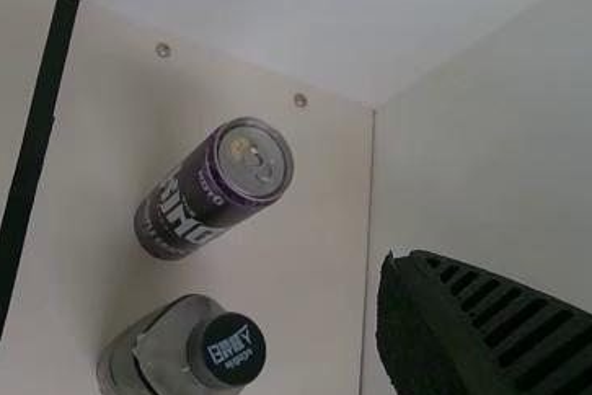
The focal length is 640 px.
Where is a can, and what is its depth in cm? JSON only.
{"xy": [235, 173], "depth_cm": 38.1}
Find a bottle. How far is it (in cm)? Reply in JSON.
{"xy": [178, 366], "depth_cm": 35.0}
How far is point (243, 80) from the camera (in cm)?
59.0
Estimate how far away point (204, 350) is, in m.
0.328
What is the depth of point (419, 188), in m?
0.550
